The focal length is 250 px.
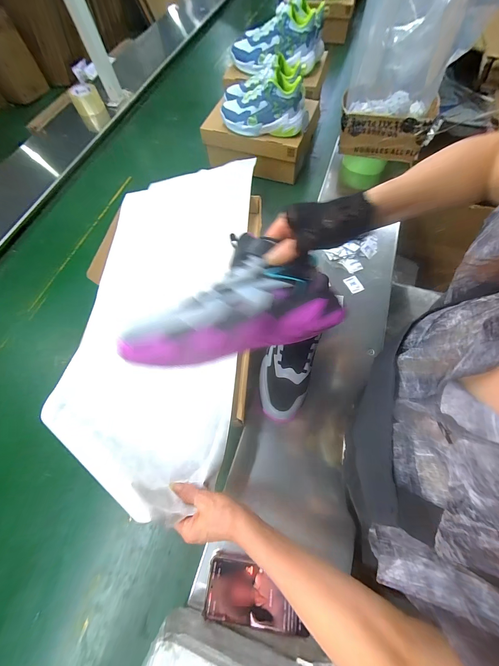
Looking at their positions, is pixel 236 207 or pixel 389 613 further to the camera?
pixel 236 207

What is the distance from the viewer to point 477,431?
13.9cm

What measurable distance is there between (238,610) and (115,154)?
128.3 cm

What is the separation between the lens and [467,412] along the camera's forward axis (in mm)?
148

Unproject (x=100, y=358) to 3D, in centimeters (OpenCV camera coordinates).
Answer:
(-25.8, 4.6, 44.8)

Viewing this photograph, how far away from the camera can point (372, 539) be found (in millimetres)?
222

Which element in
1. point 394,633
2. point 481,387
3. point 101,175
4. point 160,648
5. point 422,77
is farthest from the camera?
point 101,175

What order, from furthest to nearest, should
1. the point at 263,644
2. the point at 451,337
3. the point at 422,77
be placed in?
1. the point at 422,77
2. the point at 263,644
3. the point at 451,337

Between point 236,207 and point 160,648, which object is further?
point 236,207

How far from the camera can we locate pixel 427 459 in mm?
173

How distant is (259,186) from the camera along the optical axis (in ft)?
2.675

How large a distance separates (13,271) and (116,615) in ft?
2.824

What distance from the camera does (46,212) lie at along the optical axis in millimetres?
819

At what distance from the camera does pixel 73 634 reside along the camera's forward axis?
1.305 ft

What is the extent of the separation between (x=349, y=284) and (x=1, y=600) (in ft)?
2.855

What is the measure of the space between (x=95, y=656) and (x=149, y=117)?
4.691ft

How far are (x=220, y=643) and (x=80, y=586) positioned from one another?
26.3 centimetres

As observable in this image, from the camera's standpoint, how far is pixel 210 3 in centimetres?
175.4

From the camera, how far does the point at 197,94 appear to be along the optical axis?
1112mm

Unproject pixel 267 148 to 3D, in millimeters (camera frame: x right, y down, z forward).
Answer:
(60, -540, 741)

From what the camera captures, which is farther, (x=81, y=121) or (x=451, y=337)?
(x=81, y=121)

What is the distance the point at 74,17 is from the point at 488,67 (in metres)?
1.433

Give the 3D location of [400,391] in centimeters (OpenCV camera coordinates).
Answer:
(14.0, 5.4, 21.9)
